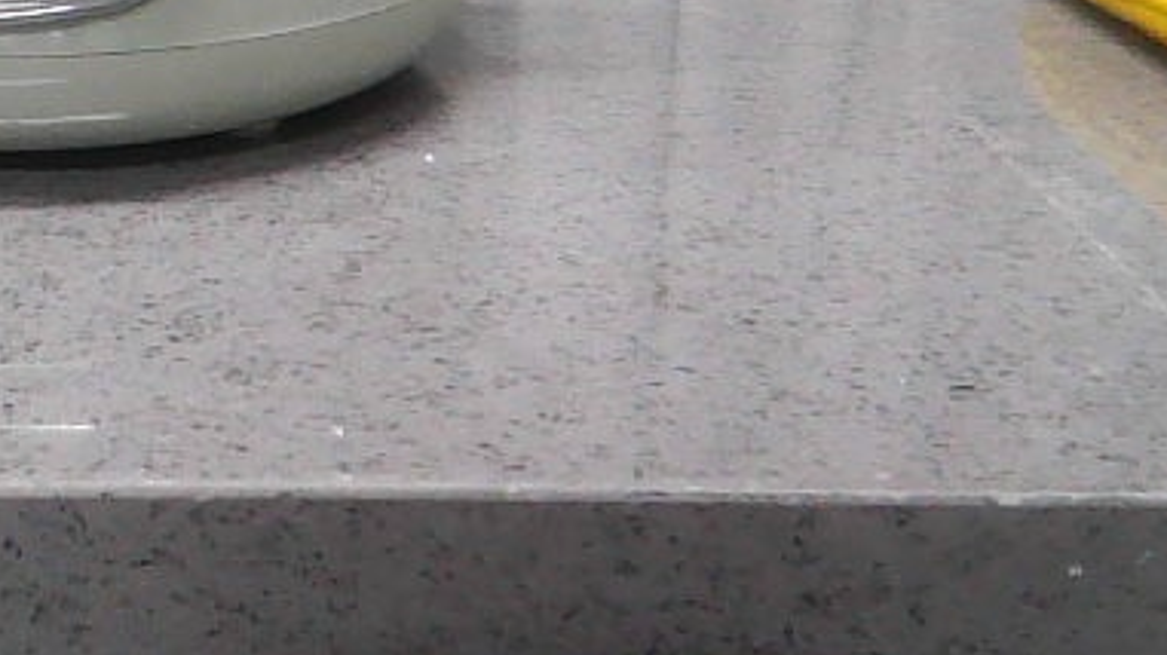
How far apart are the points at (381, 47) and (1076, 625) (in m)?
0.211
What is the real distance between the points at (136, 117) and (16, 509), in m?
0.129
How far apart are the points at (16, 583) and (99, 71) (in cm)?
13.2
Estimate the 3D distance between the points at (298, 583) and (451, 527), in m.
0.028
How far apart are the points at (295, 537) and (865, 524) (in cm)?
9.6
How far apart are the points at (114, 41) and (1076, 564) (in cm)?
22.3
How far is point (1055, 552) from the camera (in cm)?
25.4
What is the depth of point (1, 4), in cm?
32.7
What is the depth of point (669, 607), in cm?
25.9
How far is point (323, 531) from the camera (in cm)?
25.4
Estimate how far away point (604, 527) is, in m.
0.253
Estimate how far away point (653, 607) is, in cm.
25.9
